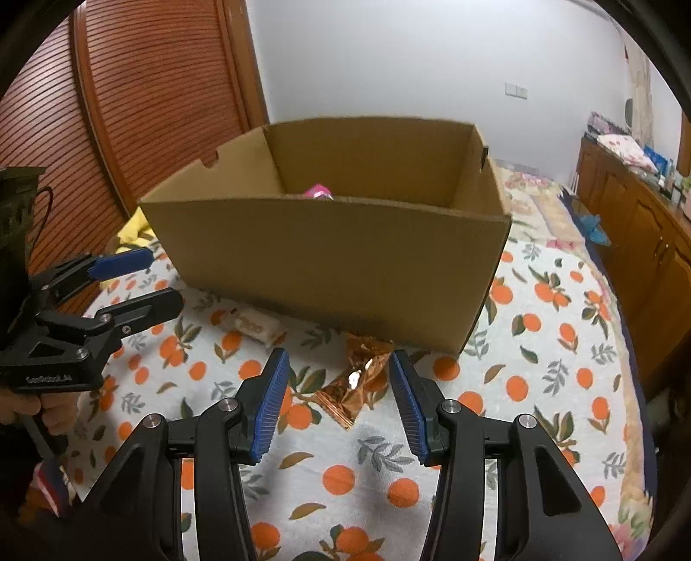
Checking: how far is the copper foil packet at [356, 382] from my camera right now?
169 mm
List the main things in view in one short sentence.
There is an open cardboard box, a shiny copper-coloured packet, a small whitish packet, a fruit-patterned cloth, black grippers with blue pads and a wooden cabinet.
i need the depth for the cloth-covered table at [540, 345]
175 mm
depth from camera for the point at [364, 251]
142 mm
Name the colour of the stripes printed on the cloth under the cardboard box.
It has no stripes; it's printed with orange fruit and leaves.
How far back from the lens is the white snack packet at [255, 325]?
215 mm
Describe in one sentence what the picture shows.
Black gripper jaws reach toward a shiny wrapper in front of an open box on a patterned cloth, while a hand holds another gripper at the left.
